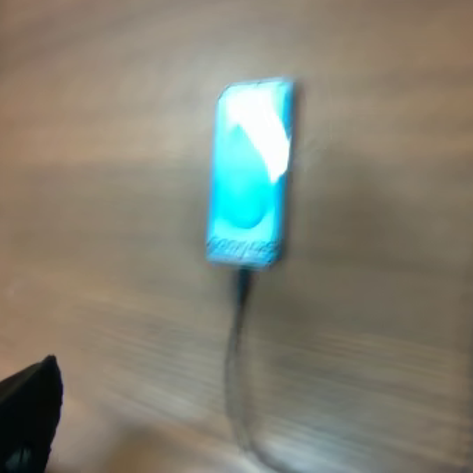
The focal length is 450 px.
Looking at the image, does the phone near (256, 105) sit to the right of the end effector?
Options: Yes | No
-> No
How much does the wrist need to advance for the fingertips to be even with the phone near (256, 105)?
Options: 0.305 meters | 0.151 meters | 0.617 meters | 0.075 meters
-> 0.305 meters
